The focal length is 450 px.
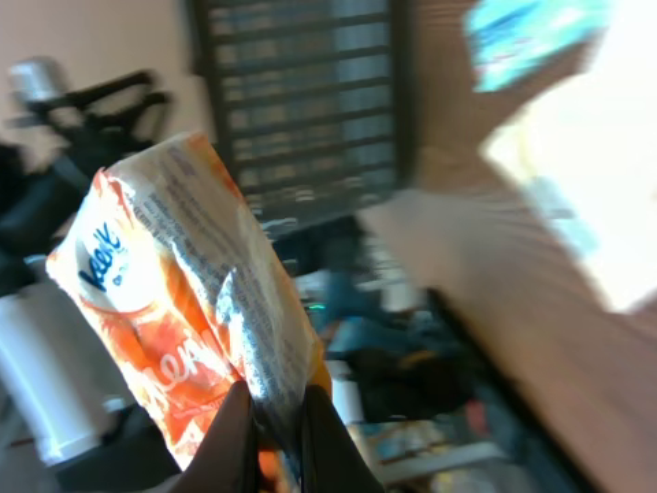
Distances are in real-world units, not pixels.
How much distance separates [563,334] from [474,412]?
0.18m

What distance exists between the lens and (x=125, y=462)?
0.44m

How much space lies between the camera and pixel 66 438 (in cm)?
43.0

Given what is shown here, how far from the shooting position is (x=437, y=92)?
531 millimetres

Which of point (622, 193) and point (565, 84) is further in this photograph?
point (565, 84)

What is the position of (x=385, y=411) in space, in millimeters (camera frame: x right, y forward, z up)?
(62, 500, -183)

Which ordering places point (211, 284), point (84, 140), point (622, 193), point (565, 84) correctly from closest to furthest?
point (211, 284) < point (622, 193) < point (565, 84) < point (84, 140)

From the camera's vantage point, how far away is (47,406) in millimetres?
424

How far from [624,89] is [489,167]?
20.6 centimetres

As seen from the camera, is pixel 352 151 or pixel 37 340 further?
pixel 352 151

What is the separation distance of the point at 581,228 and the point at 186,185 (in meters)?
0.30

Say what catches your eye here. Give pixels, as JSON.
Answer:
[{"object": "packet", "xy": [188, 293]}]

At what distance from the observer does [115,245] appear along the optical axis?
94mm

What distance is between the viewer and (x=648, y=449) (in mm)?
320

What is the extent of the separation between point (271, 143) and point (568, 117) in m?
0.35

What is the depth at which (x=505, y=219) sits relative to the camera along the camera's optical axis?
1.441ft

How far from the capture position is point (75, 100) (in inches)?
14.69

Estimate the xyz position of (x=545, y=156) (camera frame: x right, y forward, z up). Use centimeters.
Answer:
(15.1, 32.2, 6.3)
